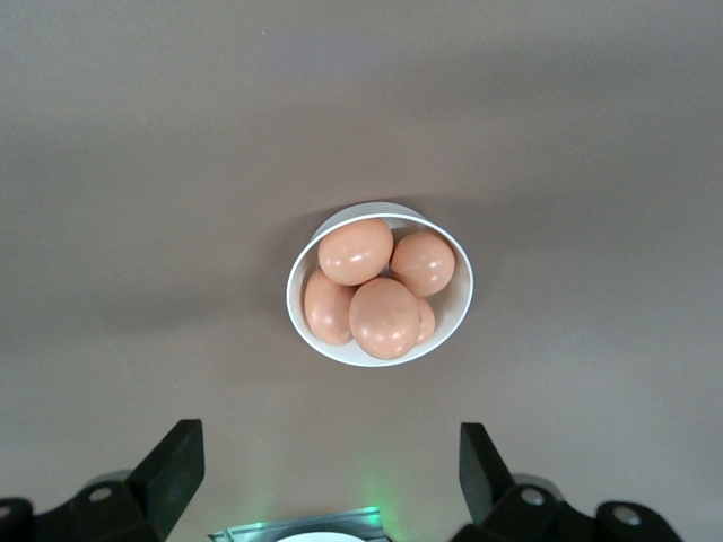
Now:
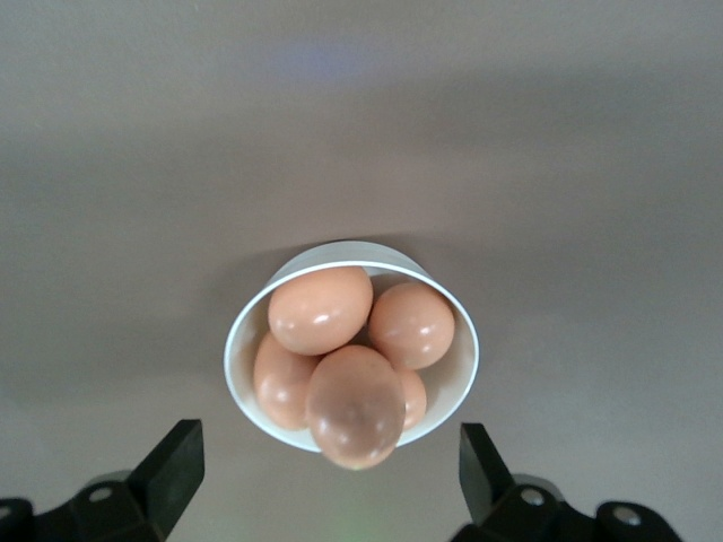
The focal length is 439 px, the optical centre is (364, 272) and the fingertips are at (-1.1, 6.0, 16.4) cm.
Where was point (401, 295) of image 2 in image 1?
[415, 239]
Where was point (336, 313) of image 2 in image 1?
[367, 254]
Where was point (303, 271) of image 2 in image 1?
[340, 224]
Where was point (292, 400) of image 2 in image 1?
[335, 321]
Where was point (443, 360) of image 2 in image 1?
[447, 289]
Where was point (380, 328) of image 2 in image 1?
[399, 264]
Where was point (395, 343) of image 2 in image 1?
[411, 275]
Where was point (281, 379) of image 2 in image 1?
[327, 306]
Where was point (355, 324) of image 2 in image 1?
[381, 262]
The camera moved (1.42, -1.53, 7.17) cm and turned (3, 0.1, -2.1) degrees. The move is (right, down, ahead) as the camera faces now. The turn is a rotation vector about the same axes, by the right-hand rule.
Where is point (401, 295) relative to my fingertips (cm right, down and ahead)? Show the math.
In image 1: (415, 239)
Lens distortion: small
With the camera's turn undone = (415, 239) rotated by (-3, -0.1, 2.1) degrees = (415, 264)
Disparity in y = 264 - 295 = -31 px
Pixels from centre = 264 - 272 = -8 px
Depth = (focal length * move down - pixels from centre * move ahead) / disparity = (439 * (-1.53) - (-8) * 7.17) / (-31) = (-671.67 - (-57.36)) / (-31) = -614.31 / (-31) = 19.8 cm
Right of the camera = (x - centre x) * depth / focal length = (401 - 364) * 19.8 / 439 = 1.7 cm
Down from the camera = (y - centre y) * depth / focal length = (295 - 272) * 19.8 / 439 = 1.0 cm
From the fingertips = (right, down, depth) - fingertips = (1.7, 1.0, 19.8) - (-1.1, 6.0, 16.4) = (2.8, -5.0, 3.4) cm
Between the fingers? no
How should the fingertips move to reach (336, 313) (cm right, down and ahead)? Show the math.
In image 1: (367, 254)
Lens distortion: small
With the camera's turn undone = (367, 254) rotated by (-3, -0.1, 2.1) degrees = (366, 277)
Disparity in y = 277 - 313 = -36 px
Pixels from centre = 277 - 272 = 5 px
Depth = (focal length * move down - pixels from centre * move ahead) / disparity = (439 * (-1.53) - 5 * 7.17) / (-36) = (-671.67 - 35.85) / (-36) = -707.52 / (-36) = 19.7 cm
Right of the camera = (x - centre x) * depth / focal length = (336 - 364) * 19.7 / 439 = -1.3 cm
Down from the camera = (y - centre y) * depth / focal length = (313 - 272) * 19.7 / 439 = 1.8 cm
From the fingertips = (right, down, depth) - fingertips = (-1.3, 1.8, 19.7) - (-1.1, 6.0, 16.4) = (-0.2, -4.2, 3.3) cm
Between the fingers? no
